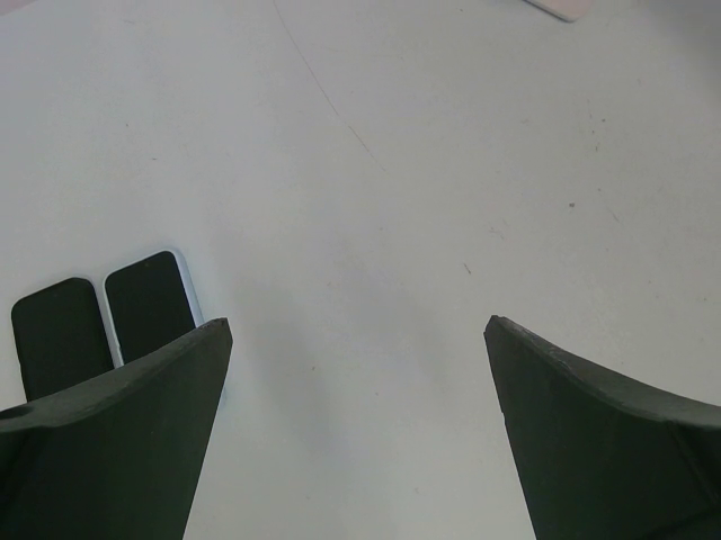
In camera coordinates, the point at <329, 207> has a depth of 0.39 meters.
The estimated depth of the point at <700, 336> from the camera is 0.34 meters.
From the lens, the point at <193, 93> is about 0.43 meters away.
distance from the point at <562, 263> to the point at <193, 93> is roughly 0.38 meters
